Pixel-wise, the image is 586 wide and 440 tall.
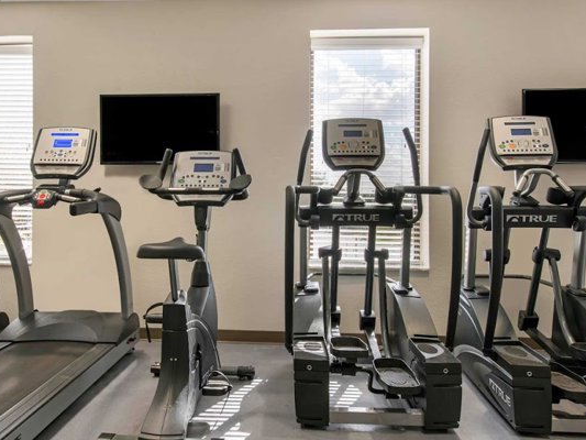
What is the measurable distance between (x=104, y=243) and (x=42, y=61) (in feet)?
5.65

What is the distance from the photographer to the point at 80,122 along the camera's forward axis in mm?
3515

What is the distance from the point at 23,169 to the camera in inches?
146

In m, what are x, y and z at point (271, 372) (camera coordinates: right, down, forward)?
(-0.16, 1.08, 2.95)

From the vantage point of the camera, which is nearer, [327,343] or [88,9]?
[327,343]

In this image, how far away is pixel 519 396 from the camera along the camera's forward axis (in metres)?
2.24

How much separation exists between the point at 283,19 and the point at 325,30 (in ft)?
1.24

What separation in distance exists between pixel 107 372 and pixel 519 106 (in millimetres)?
3809

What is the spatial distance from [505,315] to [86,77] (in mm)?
3793

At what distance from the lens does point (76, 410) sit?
7.46 ft

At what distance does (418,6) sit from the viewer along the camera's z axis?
360 centimetres

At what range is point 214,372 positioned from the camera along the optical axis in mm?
2464

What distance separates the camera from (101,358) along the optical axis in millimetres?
2624

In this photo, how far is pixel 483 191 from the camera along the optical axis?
258cm

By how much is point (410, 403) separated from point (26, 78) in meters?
4.18

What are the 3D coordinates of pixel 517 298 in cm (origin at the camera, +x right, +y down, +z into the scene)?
(184, 65, 367)

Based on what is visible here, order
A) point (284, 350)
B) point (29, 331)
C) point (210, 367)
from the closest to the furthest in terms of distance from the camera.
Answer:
point (210, 367) < point (29, 331) < point (284, 350)

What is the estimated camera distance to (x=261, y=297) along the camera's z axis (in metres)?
3.57

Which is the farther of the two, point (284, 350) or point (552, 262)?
point (284, 350)

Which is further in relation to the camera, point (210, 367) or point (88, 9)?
point (88, 9)

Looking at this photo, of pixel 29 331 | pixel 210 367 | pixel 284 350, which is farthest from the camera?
pixel 284 350

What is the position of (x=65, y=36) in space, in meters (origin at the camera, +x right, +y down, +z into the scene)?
(-2.02, -1.62, 3.49)

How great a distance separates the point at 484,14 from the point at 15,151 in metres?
4.33
